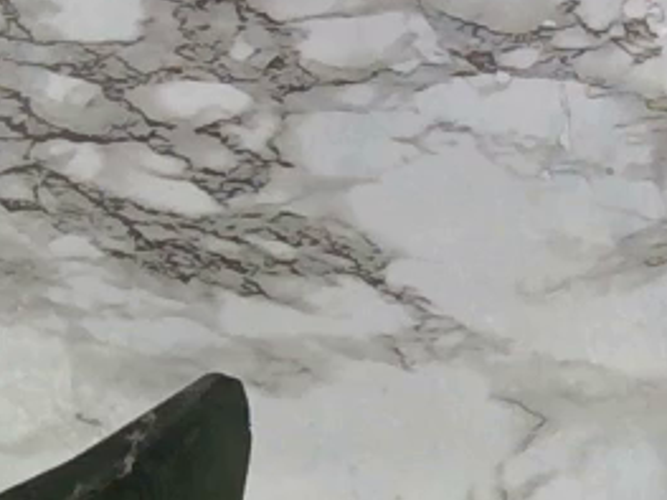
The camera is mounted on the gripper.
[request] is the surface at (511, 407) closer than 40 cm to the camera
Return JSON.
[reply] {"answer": true}
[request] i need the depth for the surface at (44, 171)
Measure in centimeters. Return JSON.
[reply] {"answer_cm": 26.5}
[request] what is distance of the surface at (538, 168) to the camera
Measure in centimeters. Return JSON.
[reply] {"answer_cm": 27.8}
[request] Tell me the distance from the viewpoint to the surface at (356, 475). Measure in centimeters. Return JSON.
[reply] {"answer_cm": 29.2}
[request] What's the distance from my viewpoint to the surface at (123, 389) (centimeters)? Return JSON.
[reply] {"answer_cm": 27.9}
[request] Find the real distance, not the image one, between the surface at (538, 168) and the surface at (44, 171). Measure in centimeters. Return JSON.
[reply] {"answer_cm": 11.8}
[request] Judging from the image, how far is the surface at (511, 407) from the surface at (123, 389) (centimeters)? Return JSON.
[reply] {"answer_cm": 9.9}
